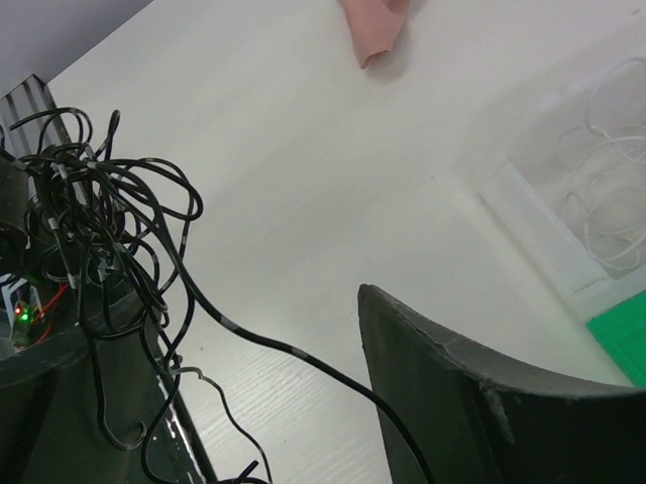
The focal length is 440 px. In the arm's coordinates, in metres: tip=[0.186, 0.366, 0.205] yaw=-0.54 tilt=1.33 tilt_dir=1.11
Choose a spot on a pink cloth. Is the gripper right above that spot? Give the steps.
Pink cloth: pixel (384, 25)
Going straight down, the gripper lands at: (348, 371)
Error right in the image ≈ 0.063 m
Error up in the image ≈ 0.280 m
Image right, in the arm's axes = (cos(yaw), sin(yaw)) = (cos(-0.54), sin(-0.54)) = (0.858, -0.514)
Image up, in the arm's axes = (-sin(yaw), cos(yaw)) = (0.514, 0.858)
Move = error right × image right + error up × image up = 0.063 × (0.858, -0.514) + 0.280 × (0.514, 0.858) = (0.198, 0.208) m
New position = tip + move = (0.186, 0.366) + (0.198, 0.208) = (0.384, 0.574) m
Distance to move = √(0.198² + 0.208²) = 0.287 m
Lined up (within 0.02 m)? 0.287 ≥ 0.02, so no
